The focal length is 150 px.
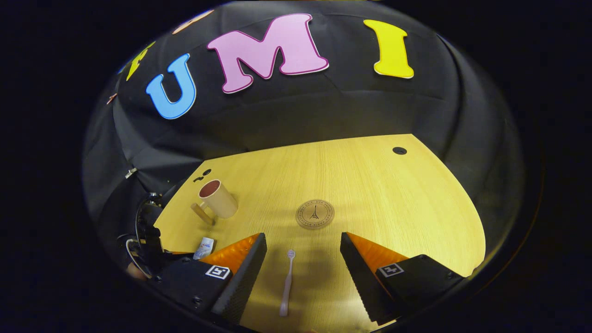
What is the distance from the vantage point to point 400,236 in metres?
0.214

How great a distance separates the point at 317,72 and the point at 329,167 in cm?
35.1

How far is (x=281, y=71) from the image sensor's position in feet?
1.191

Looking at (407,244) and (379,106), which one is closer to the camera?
(407,244)

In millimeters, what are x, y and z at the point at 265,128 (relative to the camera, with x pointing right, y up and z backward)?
(-125, 190, -557)

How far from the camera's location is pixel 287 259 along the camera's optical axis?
0.244 m

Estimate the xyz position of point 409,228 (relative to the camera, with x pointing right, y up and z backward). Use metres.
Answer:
(0.230, -0.135, -0.218)

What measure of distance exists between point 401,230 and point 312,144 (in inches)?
19.15

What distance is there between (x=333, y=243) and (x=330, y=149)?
391mm

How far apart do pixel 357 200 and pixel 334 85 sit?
0.401 meters

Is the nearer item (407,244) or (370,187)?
(407,244)

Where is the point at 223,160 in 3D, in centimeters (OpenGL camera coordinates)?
(-37.1, 6.1, -68.9)

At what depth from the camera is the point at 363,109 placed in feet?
1.494

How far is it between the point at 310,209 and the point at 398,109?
0.519 metres

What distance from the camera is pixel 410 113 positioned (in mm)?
418

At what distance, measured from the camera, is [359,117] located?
1.599 feet

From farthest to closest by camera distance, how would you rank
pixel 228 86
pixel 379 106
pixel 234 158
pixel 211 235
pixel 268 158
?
pixel 234 158
pixel 268 158
pixel 379 106
pixel 228 86
pixel 211 235

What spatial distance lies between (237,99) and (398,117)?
615 millimetres

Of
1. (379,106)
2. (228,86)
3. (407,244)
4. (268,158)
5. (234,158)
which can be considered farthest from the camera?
(234,158)

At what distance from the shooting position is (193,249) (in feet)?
0.922

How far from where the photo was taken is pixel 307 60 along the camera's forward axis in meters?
0.329

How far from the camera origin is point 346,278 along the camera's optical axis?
0.181m

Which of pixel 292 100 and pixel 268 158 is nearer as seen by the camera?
pixel 292 100
